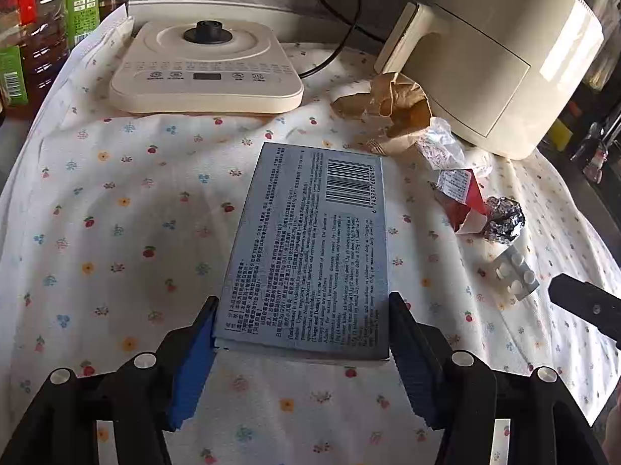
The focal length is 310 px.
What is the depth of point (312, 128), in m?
0.26
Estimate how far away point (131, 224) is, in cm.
16.1
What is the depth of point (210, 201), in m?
0.19
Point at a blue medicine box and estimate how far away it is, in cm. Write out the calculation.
Location: (309, 246)
Opposite edges: (234, 242), (387, 262)
Span in pixels = sqrt((387 - 234)^2 + (262 - 242)^2) = 154 px
Physical span: about 6.0 cm
Distance from the camera = focal length * physical span / span in pixels = 310 * 6.0 / 154 = 12.1 cm
